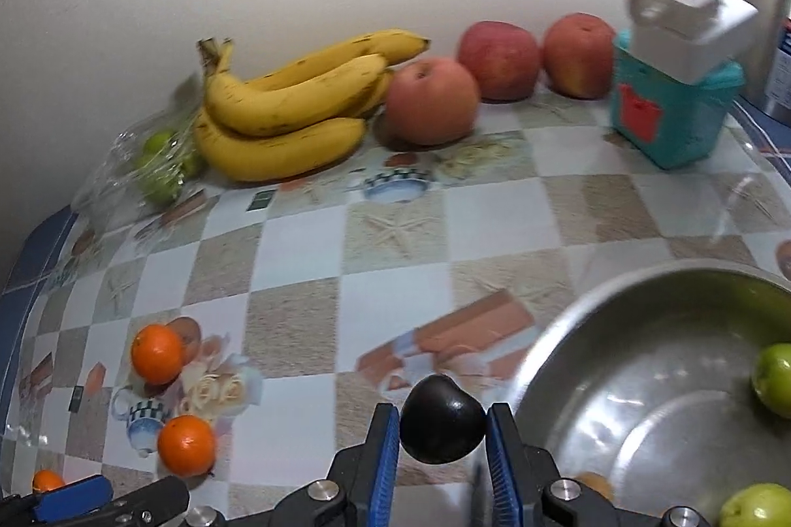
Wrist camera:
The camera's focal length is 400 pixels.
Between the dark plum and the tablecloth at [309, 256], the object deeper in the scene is the tablecloth.
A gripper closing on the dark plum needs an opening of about three centimetres.
